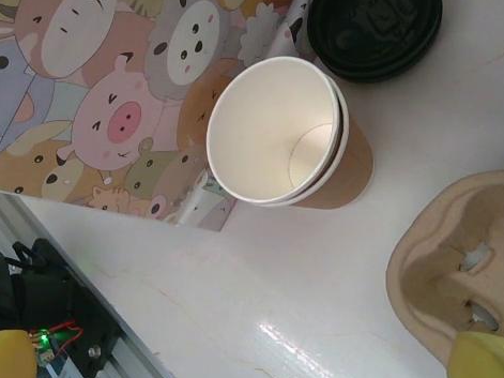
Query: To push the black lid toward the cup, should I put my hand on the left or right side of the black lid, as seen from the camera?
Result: right
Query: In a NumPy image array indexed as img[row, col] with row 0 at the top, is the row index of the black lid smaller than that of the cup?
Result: yes
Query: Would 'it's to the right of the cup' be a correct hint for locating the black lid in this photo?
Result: yes
